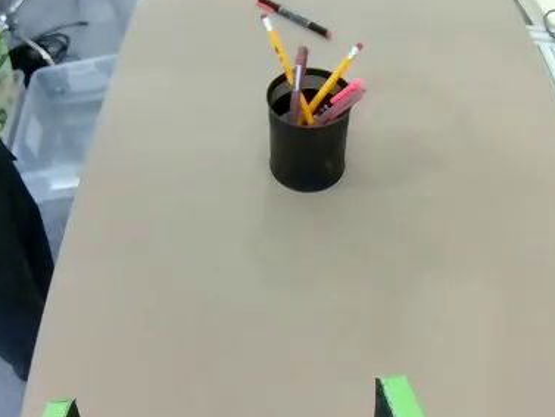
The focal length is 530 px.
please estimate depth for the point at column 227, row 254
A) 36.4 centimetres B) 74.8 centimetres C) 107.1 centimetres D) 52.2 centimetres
D
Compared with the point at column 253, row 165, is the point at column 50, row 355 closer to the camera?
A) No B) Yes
B
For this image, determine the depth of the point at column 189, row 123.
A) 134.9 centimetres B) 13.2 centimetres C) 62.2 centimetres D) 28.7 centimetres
C
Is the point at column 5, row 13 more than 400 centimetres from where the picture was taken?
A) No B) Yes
A
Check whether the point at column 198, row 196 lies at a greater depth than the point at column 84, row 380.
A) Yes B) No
A
